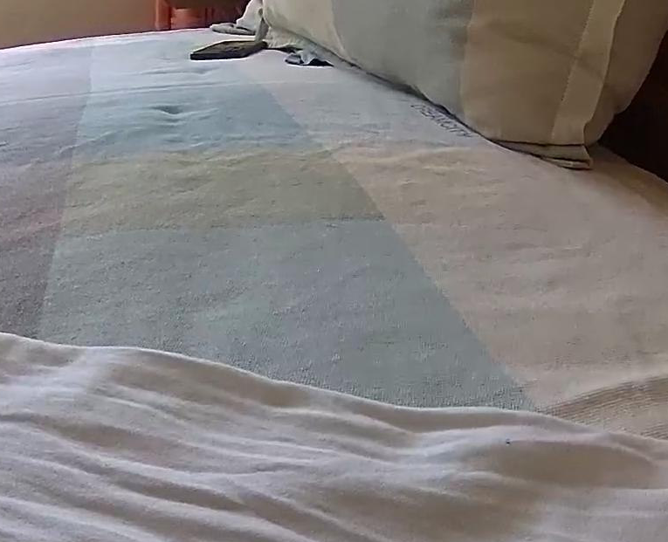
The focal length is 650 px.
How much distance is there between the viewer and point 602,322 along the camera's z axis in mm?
276

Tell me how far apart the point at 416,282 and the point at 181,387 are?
0.13 metres

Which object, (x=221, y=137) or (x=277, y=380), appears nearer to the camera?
(x=277, y=380)

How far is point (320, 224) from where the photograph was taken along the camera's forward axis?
0.34 metres

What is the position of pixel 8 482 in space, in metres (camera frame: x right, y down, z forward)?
(-0.089, 0.056, 0.156)

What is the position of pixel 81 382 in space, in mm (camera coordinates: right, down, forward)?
(-82, 35, 199)

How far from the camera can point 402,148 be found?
46.9 centimetres

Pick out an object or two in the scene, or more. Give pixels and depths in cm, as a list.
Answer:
- white long-sleeved T-shirt (140, 495): 15.8 cm
- bedspread (227, 216): 33.9 cm

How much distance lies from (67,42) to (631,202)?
113.5 cm

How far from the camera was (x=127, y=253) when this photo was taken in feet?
0.96

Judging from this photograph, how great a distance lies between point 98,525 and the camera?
0.480 ft

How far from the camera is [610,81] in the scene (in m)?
0.48

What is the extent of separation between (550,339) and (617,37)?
32.4 centimetres

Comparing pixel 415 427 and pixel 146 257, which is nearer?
pixel 415 427

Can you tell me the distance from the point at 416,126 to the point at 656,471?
1.290ft

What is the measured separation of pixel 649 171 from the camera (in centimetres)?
56.1

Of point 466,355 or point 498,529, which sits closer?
point 498,529

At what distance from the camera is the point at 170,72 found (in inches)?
29.08
